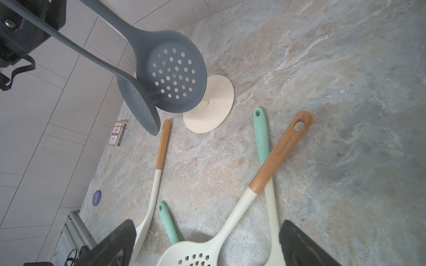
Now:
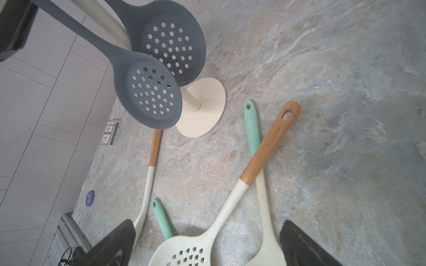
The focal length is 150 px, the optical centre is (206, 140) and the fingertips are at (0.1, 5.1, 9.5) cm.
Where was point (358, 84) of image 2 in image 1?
[373, 95]
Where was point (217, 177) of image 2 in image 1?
[224, 183]
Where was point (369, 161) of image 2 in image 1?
[384, 175]
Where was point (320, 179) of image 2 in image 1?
[332, 191]
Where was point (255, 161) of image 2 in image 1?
[264, 170]
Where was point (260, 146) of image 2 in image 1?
[270, 155]
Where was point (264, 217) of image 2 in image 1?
[273, 227]
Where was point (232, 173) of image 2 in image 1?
[240, 181]
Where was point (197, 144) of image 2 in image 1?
[205, 149]
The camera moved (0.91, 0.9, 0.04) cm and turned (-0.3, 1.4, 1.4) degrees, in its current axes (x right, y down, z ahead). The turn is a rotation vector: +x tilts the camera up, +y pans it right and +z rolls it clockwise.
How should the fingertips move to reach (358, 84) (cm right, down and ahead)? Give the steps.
In image 1: (373, 95)
Lens distortion: small
Without the rotation = (373, 95) rotated by (0.3, -1.4, -1.4) degrees = (364, 91)
Disparity in y = 91 - 84 = 7 px, too small to triangulate
Depth ~ 20.5 cm
Right of the camera ~ 20.9 cm
Down from the camera ~ -7.3 cm
Offset = (right, down, depth) - fingertips = (20.9, -7.3, 20.5) - (0.1, 5.1, 9.5) = (20.8, -12.4, 11.0) cm
If I closed now, would that point be between the fingertips? no
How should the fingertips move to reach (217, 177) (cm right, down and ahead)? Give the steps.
In image 1: (224, 183)
Lens distortion: small
Without the rotation = (224, 183) rotated by (0.3, -1.4, -1.4) degrees = (221, 182)
Disparity in y = 182 - 177 = 5 px, too small to triangulate
Depth ~ 28.3 cm
Right of the camera ~ 2.1 cm
Down from the camera ~ 6.4 cm
Offset = (right, down, depth) - fingertips = (2.1, 6.4, 28.3) - (0.1, 5.1, 9.5) = (2.0, 1.3, 18.8) cm
If I closed now, would that point be between the fingertips? no
